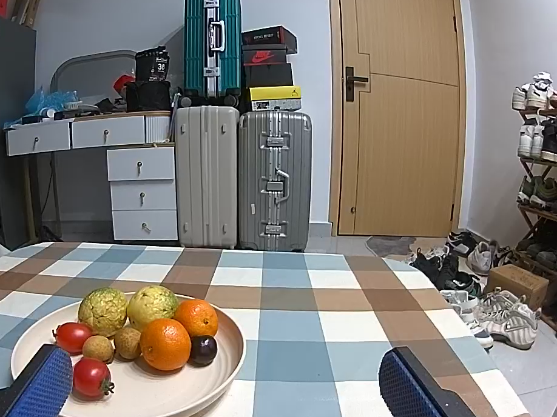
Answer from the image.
> After exchanging the two side halves of this picture, would the right half contain the orange @ [166, 343]?
yes
> Would cropping away the right half of this picture keep the tomato @ [92, 377] in view?
yes
